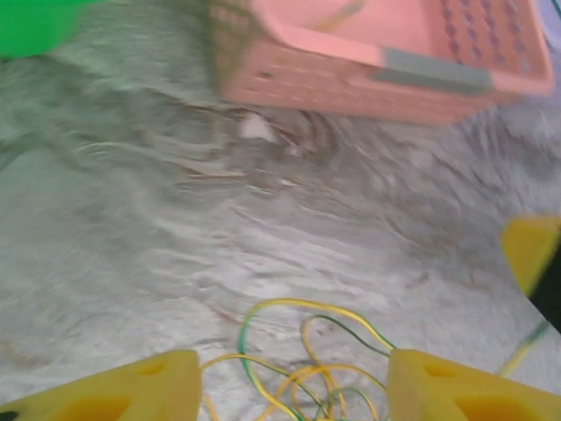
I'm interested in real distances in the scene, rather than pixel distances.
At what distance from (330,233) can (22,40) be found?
185 mm

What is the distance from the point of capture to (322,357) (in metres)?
0.24

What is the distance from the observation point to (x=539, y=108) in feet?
1.31

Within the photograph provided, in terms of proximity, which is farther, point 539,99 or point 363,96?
point 539,99

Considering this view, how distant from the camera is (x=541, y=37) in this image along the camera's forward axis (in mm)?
270

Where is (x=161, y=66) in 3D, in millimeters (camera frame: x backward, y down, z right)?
(-239, -81, -67)

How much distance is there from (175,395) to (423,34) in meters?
0.35

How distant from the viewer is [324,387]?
0.769ft

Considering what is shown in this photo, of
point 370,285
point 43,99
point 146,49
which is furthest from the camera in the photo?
point 370,285

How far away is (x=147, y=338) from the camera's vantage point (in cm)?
20.1

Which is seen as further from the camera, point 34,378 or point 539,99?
point 539,99

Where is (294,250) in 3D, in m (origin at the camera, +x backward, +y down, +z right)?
(-0.247, 0.024, 0.008)

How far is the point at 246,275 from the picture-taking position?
0.757 feet

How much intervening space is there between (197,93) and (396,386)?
0.20 metres

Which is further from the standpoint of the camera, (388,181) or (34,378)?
(388,181)

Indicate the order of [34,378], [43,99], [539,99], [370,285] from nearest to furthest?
[34,378] → [43,99] → [370,285] → [539,99]

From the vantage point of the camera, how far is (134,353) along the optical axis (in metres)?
0.20

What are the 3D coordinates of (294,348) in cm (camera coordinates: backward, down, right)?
(-23.2, 7.7, 0.8)

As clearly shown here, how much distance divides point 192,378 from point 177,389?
0.01 metres

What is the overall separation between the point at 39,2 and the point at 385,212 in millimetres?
223

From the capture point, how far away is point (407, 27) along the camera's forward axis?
33.7 cm

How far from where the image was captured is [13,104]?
0.657 feet

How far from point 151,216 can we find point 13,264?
64mm
